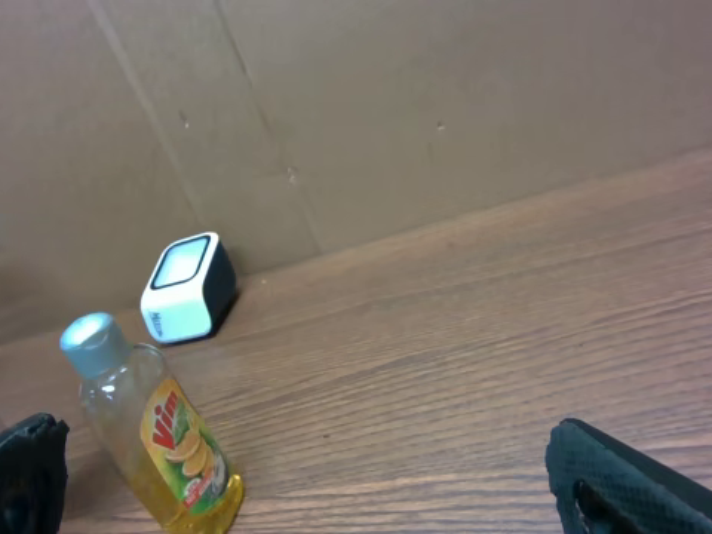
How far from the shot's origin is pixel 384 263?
0.57 metres

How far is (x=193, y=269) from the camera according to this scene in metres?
0.56

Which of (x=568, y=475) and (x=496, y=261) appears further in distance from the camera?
(x=496, y=261)

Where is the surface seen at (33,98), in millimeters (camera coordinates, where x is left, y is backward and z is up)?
(425, -596, 222)

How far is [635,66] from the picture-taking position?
527 millimetres

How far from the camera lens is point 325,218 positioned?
639 mm

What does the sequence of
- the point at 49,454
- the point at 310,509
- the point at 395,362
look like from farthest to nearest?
1. the point at 395,362
2. the point at 310,509
3. the point at 49,454

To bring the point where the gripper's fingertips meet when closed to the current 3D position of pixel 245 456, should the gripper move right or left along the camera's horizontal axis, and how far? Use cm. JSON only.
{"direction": "left", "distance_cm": 7.8}

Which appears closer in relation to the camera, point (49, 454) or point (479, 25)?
point (49, 454)

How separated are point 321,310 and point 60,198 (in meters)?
0.44

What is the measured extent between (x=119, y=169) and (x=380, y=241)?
1.208ft

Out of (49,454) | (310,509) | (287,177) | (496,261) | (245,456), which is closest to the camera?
(49,454)

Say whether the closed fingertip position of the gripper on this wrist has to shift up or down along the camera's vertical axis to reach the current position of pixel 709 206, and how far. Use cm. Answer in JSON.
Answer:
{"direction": "up", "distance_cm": 8.9}

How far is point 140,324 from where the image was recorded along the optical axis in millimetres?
664

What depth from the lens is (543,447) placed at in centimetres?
29.5

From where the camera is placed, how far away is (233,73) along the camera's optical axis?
561 millimetres

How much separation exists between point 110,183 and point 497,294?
52.9 centimetres

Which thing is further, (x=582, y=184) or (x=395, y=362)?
(x=582, y=184)

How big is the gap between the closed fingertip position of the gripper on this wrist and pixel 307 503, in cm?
24.9

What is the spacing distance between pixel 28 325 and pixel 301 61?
64.7cm

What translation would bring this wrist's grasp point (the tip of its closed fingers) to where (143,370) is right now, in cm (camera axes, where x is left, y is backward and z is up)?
(11.7, -17.8, -2.6)

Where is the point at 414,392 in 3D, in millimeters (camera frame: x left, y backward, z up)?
(-44, -370, -95)

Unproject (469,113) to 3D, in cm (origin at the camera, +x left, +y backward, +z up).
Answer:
(-12.9, -56.1, 17.6)

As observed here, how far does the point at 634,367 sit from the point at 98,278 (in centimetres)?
70.5

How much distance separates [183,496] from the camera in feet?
0.94

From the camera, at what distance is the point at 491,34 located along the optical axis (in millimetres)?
522

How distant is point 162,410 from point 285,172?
0.40 meters
